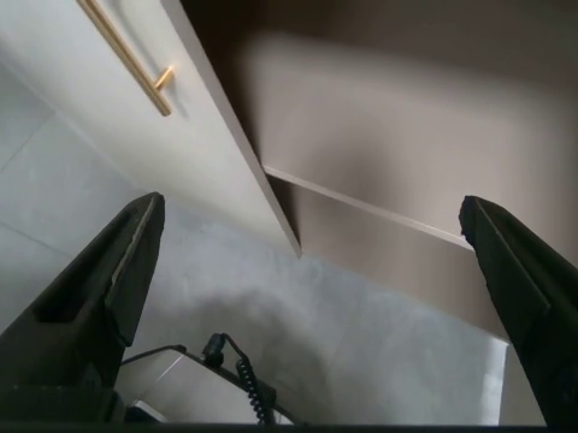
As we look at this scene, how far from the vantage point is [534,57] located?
518 mm

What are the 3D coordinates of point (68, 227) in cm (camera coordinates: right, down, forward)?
(-45.9, 2.4, 81.5)

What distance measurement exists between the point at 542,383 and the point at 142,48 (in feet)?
1.206

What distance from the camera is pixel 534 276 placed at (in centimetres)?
9.1

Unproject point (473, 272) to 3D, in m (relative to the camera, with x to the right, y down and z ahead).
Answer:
(0.317, 0.096, 0.676)

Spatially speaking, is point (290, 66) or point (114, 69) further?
point (290, 66)

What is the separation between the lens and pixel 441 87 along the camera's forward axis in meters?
0.530

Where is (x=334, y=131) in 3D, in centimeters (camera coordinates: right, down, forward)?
(6.1, -11.4, 53.1)

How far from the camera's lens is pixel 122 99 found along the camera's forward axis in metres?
0.472

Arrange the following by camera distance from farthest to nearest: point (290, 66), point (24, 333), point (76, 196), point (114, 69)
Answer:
point (76, 196) → point (290, 66) → point (114, 69) → point (24, 333)

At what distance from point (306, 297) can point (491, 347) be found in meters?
0.367

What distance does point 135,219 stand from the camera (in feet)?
0.348

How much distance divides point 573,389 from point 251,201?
1.800 feet

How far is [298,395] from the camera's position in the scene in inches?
30.85

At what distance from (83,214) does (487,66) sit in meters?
0.790

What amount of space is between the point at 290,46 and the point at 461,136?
28.9cm

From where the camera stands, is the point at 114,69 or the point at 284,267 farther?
the point at 284,267

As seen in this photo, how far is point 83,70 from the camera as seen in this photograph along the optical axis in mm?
449

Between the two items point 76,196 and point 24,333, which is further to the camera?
point 76,196

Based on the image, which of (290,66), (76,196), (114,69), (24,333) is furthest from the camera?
(76,196)

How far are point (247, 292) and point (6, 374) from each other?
32.96 inches

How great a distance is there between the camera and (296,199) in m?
0.810

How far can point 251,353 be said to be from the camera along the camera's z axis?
835 mm
